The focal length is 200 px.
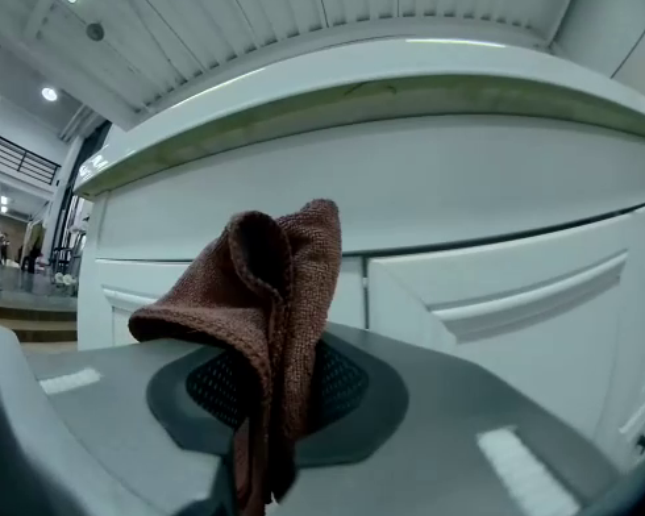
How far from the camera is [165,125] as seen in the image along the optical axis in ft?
0.378

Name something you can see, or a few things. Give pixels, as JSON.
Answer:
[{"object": "cloth", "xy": [270, 286]}, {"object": "cabinet doors", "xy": [502, 274]}]

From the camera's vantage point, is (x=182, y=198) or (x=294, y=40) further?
(x=294, y=40)

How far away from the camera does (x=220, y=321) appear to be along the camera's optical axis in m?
0.072

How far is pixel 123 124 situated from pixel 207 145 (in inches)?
136.66

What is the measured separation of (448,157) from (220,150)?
17.3cm

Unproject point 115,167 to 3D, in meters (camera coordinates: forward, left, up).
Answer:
(0.128, 0.218, 0.088)

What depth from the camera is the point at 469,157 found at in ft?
0.370

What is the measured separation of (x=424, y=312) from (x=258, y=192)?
130 millimetres

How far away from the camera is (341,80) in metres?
0.094

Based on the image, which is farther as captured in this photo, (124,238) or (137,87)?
(137,87)

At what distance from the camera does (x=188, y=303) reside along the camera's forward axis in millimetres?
81

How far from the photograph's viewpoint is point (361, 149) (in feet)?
0.404

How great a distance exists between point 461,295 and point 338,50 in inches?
7.10

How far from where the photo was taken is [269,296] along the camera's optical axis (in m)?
0.080

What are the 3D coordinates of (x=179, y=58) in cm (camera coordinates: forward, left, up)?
(113.1, 148.6, 212.9)

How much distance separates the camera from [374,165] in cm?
12.1

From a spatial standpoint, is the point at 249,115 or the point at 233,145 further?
the point at 233,145
